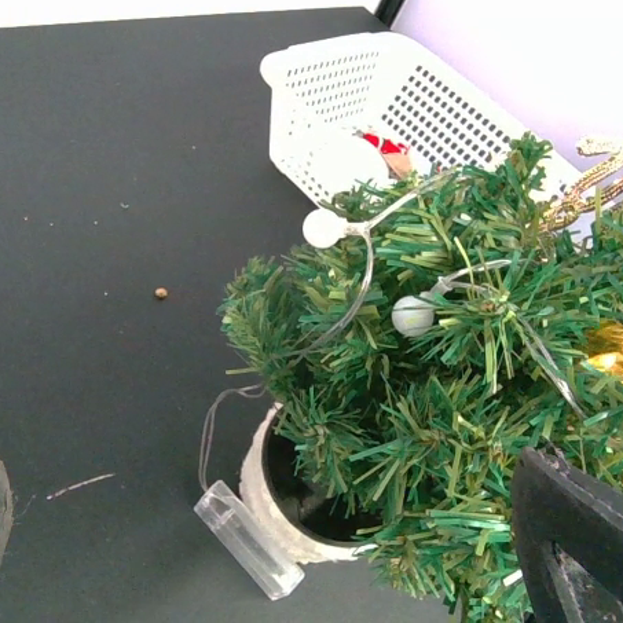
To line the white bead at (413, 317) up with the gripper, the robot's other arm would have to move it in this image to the left.
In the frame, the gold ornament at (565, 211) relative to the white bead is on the right.
